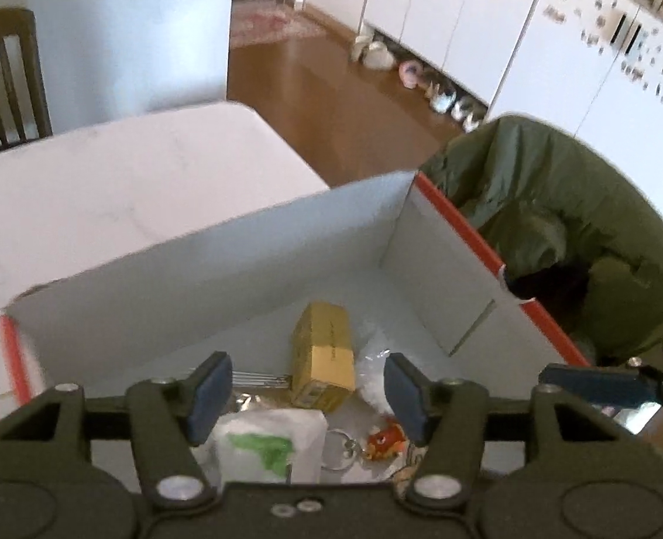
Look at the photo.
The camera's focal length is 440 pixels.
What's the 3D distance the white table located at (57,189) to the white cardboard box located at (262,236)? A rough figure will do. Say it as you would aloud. twenty-six centimetres
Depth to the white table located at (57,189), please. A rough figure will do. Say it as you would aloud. thirty-seven centimetres
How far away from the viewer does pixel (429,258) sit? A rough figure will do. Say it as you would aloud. thirty-two centimetres
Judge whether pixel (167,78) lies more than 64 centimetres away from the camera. yes
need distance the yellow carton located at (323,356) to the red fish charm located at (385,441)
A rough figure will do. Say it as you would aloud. seven centimetres
